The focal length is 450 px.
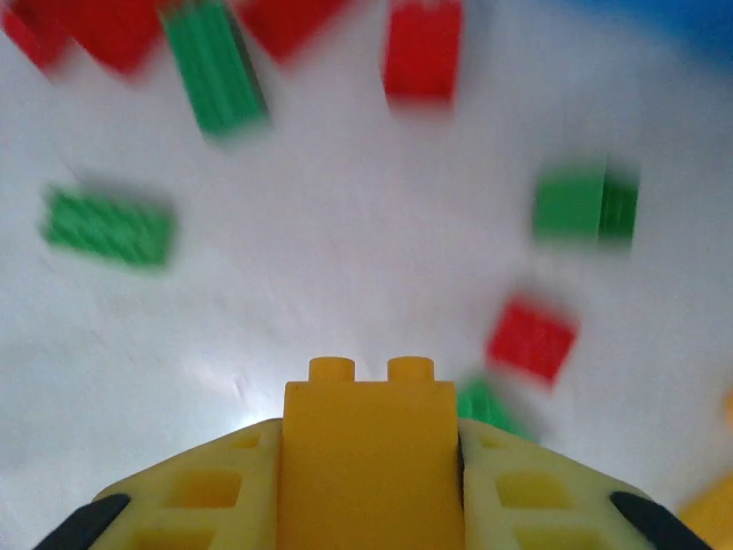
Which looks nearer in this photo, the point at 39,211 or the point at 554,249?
the point at 554,249

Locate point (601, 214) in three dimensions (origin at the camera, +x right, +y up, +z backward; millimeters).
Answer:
(96, 25, -179)

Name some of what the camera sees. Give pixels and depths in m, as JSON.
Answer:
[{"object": "yellow-orange lego", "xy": [367, 458], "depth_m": 0.076}]

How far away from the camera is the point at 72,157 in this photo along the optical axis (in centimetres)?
25.0

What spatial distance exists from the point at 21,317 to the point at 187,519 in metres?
0.271

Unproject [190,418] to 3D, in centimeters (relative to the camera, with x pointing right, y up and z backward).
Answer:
(-9.4, -7.9, -24.7)

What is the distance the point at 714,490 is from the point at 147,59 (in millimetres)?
349

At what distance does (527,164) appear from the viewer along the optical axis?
8.31 inches

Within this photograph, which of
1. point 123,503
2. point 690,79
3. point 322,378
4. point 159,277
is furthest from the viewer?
point 159,277

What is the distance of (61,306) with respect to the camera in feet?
0.843

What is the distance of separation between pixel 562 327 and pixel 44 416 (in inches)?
11.44

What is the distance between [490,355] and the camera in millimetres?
206

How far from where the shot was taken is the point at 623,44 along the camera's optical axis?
0.660ft

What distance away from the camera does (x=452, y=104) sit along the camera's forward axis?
0.704 ft

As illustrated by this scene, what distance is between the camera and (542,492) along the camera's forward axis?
6.5 centimetres

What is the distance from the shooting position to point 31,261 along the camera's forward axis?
258mm

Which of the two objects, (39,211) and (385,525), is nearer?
(385,525)

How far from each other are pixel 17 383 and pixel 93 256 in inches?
3.88
